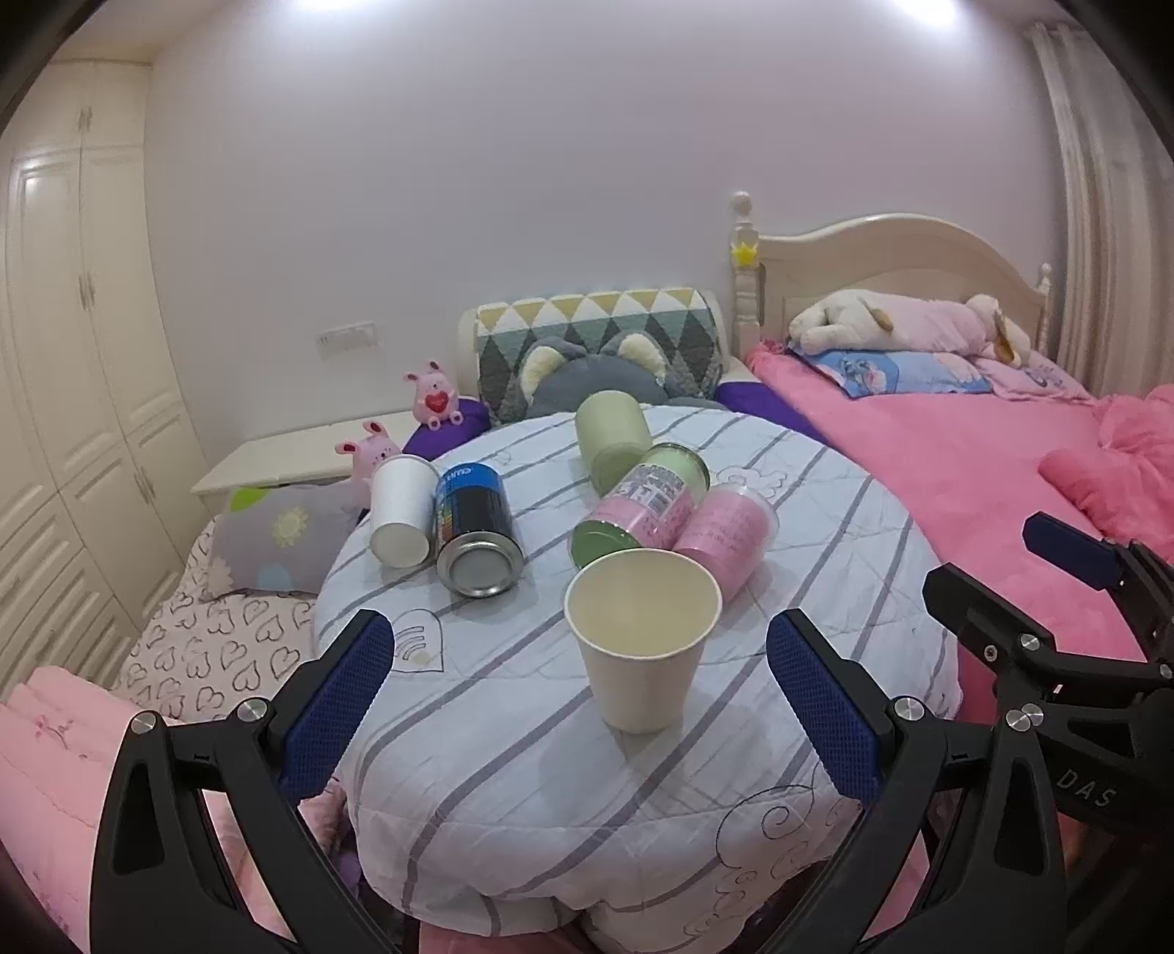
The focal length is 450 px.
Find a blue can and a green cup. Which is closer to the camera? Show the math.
Blue can: at (478, 555), depth ≈ 31.3 cm
Green cup: at (613, 435), depth ≈ 42.8 cm
Depths: 31.3 < 42.8
Closer: blue can
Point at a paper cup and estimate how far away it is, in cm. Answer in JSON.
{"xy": [642, 610], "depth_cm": 23.2}
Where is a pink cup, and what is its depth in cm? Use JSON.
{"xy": [727, 534], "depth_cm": 29.1}
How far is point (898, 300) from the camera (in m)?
1.11
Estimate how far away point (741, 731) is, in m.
0.21
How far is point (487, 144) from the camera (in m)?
1.03
